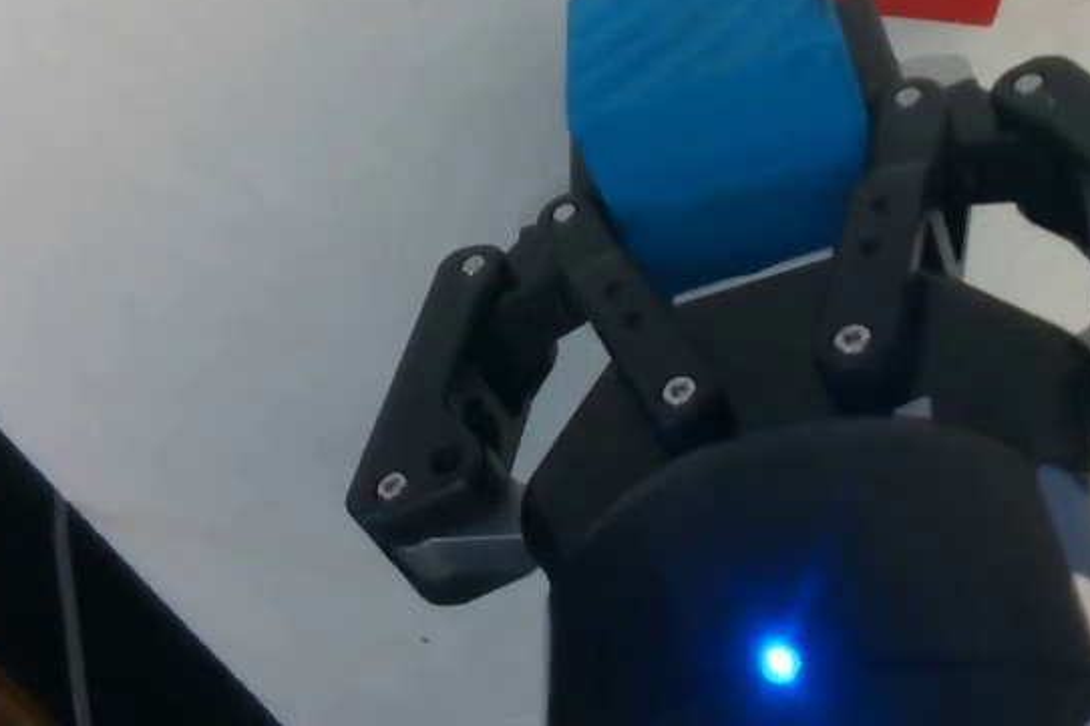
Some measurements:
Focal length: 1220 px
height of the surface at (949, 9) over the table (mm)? 48
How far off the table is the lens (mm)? 341
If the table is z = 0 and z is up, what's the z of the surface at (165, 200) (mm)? 0
